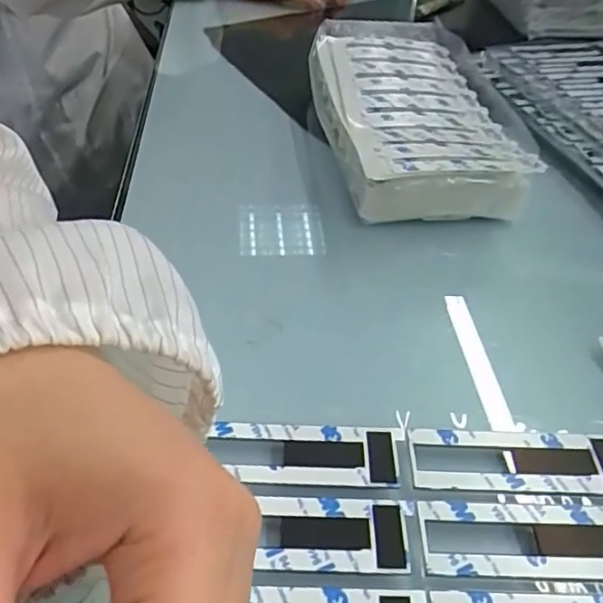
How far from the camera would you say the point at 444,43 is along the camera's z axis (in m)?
0.498

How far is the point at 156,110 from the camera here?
0.746 metres

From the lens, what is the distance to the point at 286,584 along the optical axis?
0.202 m

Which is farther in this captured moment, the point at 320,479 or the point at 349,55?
the point at 349,55

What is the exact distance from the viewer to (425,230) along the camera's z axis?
1.198ft

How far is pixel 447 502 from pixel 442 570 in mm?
26

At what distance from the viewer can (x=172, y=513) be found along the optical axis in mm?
116

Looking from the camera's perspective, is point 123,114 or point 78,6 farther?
point 123,114

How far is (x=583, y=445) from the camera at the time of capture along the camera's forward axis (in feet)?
0.810

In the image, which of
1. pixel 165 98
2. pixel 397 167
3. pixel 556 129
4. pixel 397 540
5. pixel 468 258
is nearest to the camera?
pixel 397 540

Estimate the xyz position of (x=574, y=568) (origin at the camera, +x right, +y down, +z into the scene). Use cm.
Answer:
(9.4, 9.2, 20.9)

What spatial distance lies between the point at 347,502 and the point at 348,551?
19 millimetres

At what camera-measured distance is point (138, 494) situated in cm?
11.8

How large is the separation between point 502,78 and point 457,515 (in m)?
0.384

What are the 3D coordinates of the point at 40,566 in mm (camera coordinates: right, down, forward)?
(-53, 54, 122)

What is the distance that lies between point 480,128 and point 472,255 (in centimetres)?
8.6

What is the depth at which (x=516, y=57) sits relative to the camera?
0.494m

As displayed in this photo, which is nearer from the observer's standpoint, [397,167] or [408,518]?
[408,518]

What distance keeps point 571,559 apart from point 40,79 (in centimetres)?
85.9

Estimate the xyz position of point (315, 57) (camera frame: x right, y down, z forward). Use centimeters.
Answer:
(1.1, -19.4, 48.1)

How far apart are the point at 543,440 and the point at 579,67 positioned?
36.7 centimetres

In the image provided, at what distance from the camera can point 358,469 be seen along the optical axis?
0.234 meters

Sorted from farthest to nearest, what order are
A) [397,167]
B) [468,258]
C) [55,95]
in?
[55,95]
[468,258]
[397,167]
